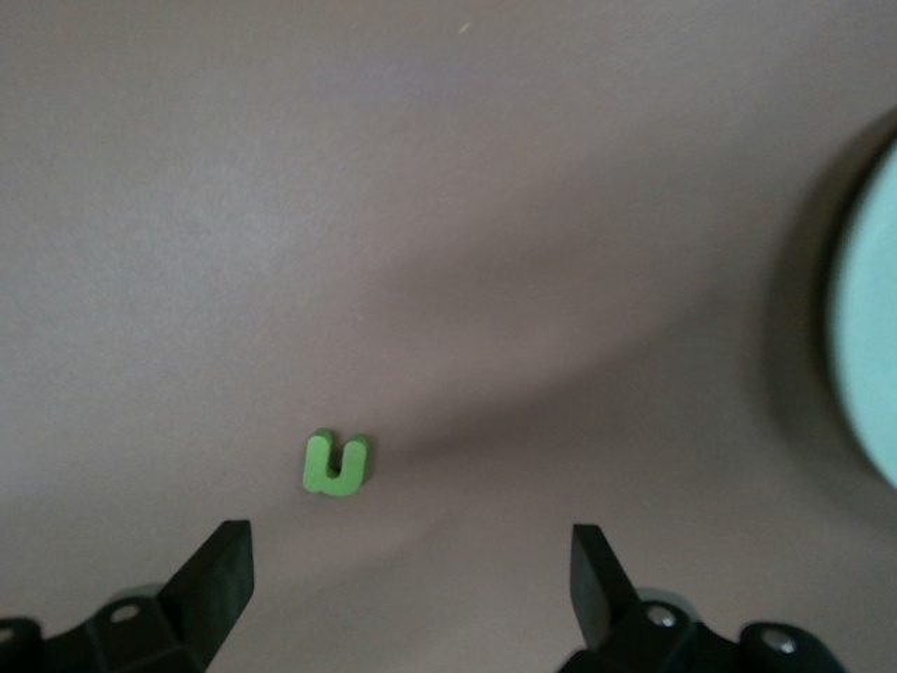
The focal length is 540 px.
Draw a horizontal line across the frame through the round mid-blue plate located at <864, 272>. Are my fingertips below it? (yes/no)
yes
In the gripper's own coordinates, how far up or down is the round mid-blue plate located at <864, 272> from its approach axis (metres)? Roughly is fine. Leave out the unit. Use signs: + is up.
+0.08
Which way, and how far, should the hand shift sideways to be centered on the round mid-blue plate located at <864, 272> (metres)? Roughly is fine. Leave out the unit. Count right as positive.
+0.17
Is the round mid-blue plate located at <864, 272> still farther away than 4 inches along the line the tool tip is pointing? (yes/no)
no
